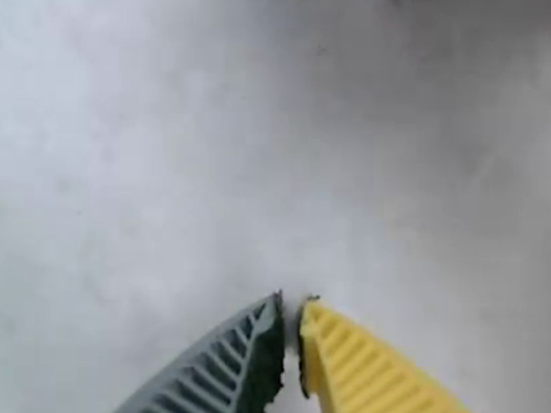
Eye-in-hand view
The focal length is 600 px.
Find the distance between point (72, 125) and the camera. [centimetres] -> It's roughly 18.9 centimetres from the lens.
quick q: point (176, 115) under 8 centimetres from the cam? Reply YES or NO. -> NO
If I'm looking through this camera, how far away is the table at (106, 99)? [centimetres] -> 18.7 centimetres.
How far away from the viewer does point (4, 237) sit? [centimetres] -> Estimated at 18.8 centimetres.
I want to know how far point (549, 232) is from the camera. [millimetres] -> It's 136 millimetres away.
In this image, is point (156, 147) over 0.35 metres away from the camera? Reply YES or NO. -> NO
